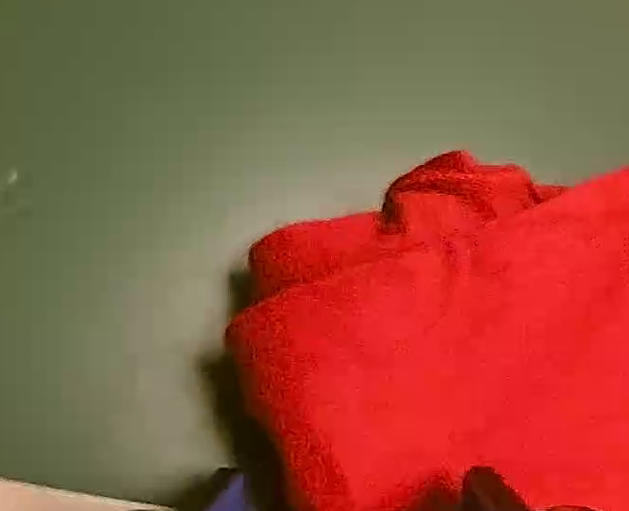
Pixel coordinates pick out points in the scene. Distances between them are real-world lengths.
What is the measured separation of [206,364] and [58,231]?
51mm

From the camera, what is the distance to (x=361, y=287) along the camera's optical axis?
0.144 metres

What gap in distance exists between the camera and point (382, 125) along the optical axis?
198 mm

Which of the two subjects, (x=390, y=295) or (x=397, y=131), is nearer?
(x=390, y=295)

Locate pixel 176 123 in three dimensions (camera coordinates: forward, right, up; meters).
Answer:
(0.185, -0.037, 0.036)

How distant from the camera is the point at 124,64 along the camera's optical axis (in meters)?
0.185

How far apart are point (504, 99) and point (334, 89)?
0.054 meters

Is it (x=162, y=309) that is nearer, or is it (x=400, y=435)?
(x=400, y=435)

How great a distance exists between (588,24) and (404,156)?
95 mm

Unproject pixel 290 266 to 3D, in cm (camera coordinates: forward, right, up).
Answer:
(15.1, -0.5, -0.2)

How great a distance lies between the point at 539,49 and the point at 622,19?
4.6 cm

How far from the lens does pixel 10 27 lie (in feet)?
0.586

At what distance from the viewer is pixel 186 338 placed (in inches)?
6.76

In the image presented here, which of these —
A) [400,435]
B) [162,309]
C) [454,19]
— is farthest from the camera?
[454,19]

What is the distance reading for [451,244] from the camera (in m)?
0.160

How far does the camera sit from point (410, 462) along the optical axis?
0.141 meters

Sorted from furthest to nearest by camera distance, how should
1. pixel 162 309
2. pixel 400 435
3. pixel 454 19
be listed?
pixel 454 19 → pixel 162 309 → pixel 400 435

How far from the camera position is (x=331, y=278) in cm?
14.3

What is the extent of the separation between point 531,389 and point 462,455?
27 mm

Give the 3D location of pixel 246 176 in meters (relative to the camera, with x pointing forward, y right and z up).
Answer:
(0.186, -0.018, 0.021)

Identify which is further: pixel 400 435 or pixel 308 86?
pixel 308 86

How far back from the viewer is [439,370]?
0.150 m

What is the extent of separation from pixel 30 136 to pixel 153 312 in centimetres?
5.8
